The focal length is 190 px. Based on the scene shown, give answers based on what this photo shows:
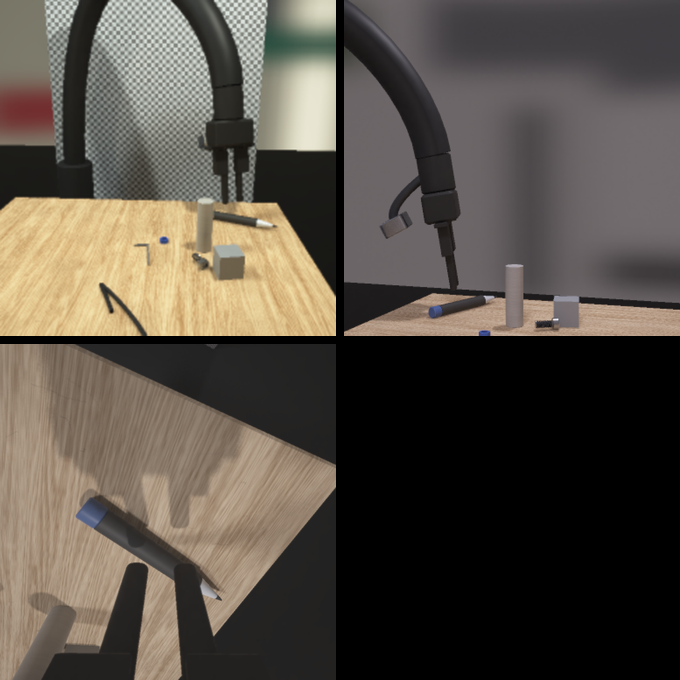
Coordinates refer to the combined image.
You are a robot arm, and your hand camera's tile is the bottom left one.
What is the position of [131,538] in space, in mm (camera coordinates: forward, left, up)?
(125, 24, -17)

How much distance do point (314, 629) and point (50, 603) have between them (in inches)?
99.62

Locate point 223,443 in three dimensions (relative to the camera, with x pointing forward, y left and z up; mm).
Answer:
(113, -33, 42)

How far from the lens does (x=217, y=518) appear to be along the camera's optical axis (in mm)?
138

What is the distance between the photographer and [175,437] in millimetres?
111

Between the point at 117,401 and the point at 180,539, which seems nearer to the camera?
the point at 117,401

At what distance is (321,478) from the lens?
127 millimetres

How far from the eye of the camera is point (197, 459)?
11.7cm

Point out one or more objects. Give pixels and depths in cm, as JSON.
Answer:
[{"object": "cylinder", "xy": [47, 643], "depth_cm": 14.5}, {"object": "marker", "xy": [134, 541], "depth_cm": 12.5}]

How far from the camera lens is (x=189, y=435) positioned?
0.363 feet

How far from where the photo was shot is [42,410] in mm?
101

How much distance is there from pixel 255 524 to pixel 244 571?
47mm

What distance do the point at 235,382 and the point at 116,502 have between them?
1012 mm

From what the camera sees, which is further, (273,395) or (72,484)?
(273,395)

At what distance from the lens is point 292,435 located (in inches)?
39.07

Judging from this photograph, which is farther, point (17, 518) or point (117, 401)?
point (17, 518)

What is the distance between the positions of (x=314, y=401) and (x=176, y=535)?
1.196 meters

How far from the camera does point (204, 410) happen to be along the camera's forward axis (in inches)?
4.13
